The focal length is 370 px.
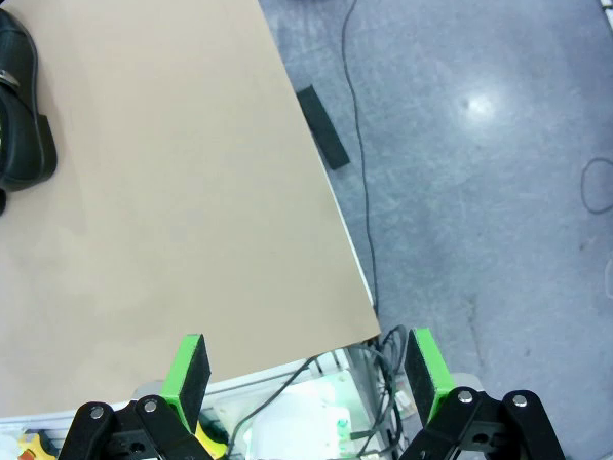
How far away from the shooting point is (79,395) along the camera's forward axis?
1.440ft

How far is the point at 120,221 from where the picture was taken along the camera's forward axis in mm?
379

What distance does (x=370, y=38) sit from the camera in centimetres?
114.5

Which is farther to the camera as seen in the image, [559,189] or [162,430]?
[559,189]

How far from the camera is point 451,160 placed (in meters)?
1.221

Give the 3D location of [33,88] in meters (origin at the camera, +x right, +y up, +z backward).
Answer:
(-0.314, 0.164, -0.327)

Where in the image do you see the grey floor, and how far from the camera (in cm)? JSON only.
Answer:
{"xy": [487, 133], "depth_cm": 119.4}

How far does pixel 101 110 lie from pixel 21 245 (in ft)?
0.711

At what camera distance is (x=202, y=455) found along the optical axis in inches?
2.94

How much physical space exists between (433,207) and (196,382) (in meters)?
1.247

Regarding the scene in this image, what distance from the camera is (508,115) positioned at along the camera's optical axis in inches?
46.24

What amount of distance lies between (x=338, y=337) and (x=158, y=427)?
336 mm

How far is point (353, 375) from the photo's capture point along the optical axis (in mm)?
546

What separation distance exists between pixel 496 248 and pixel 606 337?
883 mm

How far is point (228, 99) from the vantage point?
0.350 meters

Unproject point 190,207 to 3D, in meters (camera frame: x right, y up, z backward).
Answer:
(-0.120, 0.023, -0.374)

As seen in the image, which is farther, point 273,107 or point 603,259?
point 603,259

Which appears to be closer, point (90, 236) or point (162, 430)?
point (162, 430)
